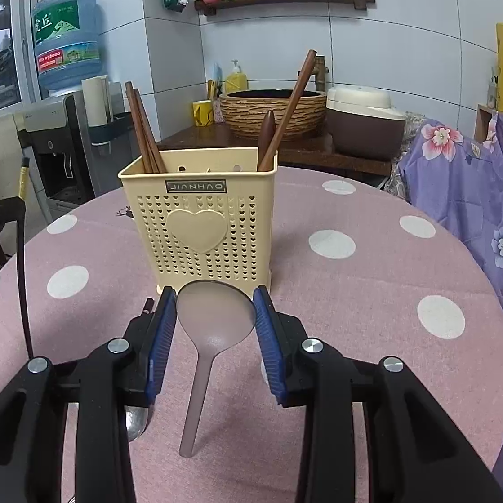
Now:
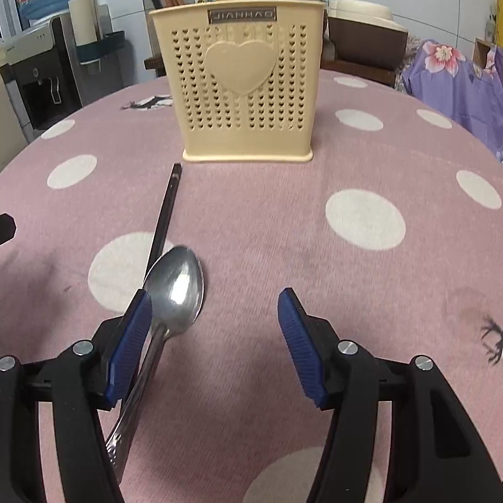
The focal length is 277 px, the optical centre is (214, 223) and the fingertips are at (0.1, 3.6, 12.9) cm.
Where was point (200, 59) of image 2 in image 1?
[162, 221]
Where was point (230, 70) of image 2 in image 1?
[189, 233]
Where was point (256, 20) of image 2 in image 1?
[208, 192]
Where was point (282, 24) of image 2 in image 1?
[232, 195]
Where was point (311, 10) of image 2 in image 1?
[259, 181]
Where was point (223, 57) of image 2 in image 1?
[181, 223]
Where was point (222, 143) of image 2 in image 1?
[187, 285]
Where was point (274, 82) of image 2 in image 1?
[228, 243]
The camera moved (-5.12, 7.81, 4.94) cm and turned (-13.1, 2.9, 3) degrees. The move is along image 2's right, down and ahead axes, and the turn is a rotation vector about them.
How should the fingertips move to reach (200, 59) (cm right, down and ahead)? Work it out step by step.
Match in image 1: (162, 221)
Lens distortion: too large to triangulate
Depth ~ 19.8 cm
Right of the camera ~ -1.2 cm
Down from the camera ~ -13.5 cm
Offset = (right, down, depth) - fingertips = (-1.2, -13.5, 19.8) - (0.1, 3.6, 12.9) = (-1.3, -17.1, 6.9) cm
Would closing now pinch that exact spot? no
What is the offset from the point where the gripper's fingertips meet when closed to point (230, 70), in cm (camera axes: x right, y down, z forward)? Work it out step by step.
Match in image 1: (189, 233)
Lens distortion: too large to triangulate
Depth ~ 20.2 cm
Right of the camera ~ 1.3 cm
Down from the camera ~ -12.5 cm
Offset = (right, down, depth) - fingertips = (1.3, -12.5, 20.2) - (0.1, 3.6, 12.9) = (1.2, -16.1, 7.3) cm
Would closing now pinch that exact spot? no
